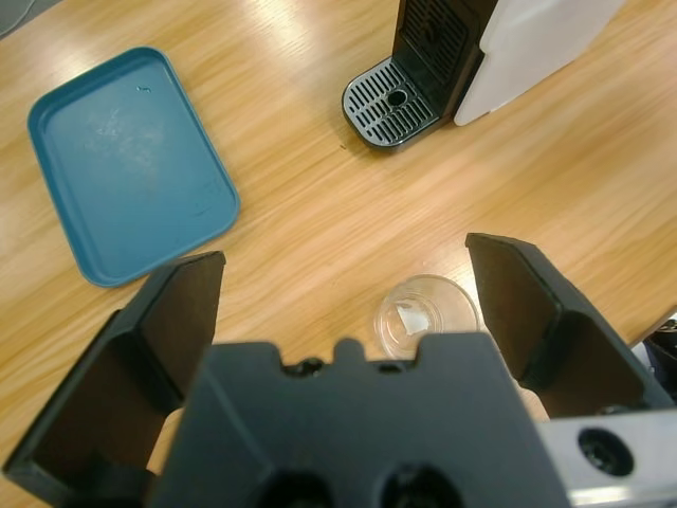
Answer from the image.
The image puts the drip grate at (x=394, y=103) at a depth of 31.1 centimeters.
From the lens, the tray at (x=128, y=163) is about 33.1 centimeters away.
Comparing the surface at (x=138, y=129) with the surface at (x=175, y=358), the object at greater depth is the surface at (x=138, y=129).
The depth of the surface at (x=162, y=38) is 35.4 centimeters.
